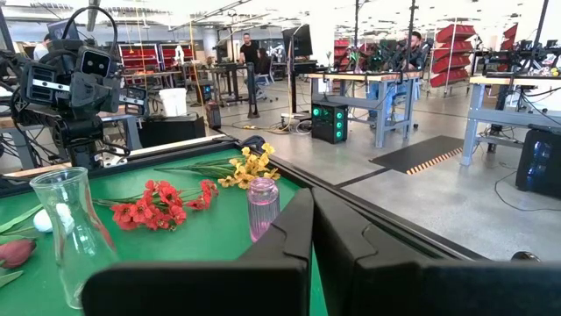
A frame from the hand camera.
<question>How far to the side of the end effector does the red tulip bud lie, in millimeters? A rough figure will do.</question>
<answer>349 to the left</answer>
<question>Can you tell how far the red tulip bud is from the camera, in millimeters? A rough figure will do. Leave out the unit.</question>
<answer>365</answer>
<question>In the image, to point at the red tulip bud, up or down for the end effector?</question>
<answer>down</answer>
